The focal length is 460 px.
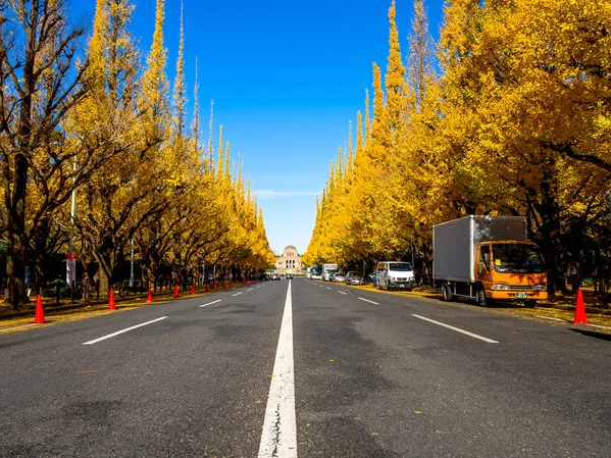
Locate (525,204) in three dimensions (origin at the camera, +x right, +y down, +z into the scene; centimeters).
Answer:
(913, -101, 1907)

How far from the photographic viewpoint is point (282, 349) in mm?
6293

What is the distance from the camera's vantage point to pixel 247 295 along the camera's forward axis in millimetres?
21950

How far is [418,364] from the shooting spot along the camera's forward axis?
17.6ft

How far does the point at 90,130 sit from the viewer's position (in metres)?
16.5

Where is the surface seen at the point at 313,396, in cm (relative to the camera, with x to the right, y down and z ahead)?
(7, 146, 401)

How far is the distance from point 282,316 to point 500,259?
7.91 m

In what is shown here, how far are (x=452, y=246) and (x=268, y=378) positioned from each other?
1450 cm

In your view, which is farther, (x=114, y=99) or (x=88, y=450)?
(x=114, y=99)

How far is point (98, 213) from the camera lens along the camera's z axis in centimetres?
2051

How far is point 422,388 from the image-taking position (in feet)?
14.1

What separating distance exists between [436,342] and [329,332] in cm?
193

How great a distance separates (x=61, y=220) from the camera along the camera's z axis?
23.3 meters

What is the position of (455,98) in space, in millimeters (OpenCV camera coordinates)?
(6547, -5700, 20101)

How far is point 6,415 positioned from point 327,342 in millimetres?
4355

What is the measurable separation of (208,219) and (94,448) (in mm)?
31682

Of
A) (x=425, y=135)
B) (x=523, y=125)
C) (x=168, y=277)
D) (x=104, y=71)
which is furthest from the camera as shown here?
(x=168, y=277)

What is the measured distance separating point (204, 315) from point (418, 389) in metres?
7.80

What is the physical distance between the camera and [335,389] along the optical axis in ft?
14.0

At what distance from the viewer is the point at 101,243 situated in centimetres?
2238

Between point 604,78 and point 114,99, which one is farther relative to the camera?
point 114,99

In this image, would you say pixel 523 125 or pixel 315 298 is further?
pixel 315 298

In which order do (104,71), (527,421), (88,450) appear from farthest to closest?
1. (104,71)
2. (527,421)
3. (88,450)
